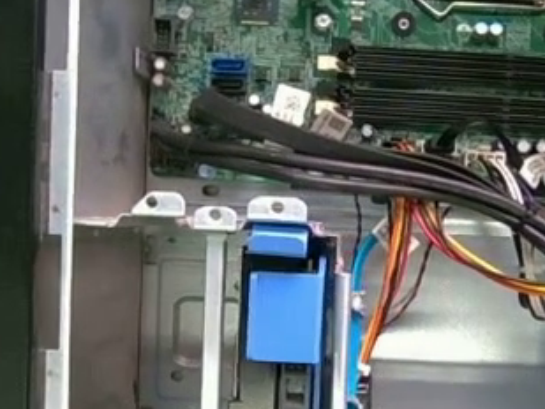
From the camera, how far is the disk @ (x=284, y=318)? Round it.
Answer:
20 cm.
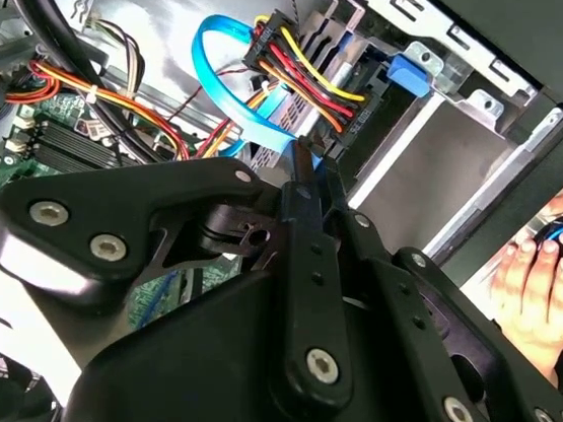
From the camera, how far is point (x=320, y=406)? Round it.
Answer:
6 cm.
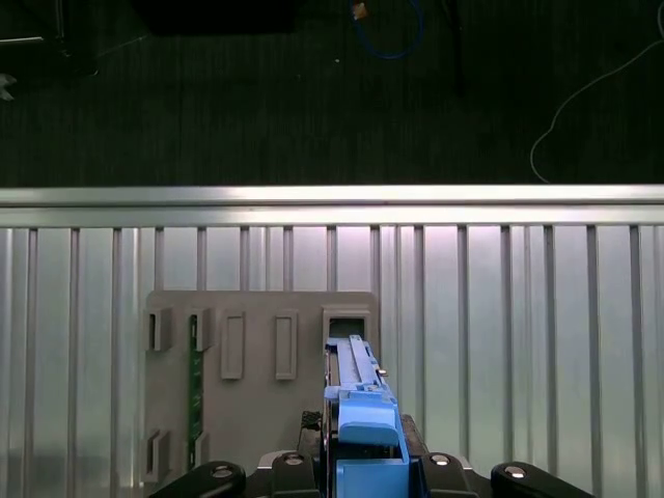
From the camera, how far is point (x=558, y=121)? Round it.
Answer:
117 cm.
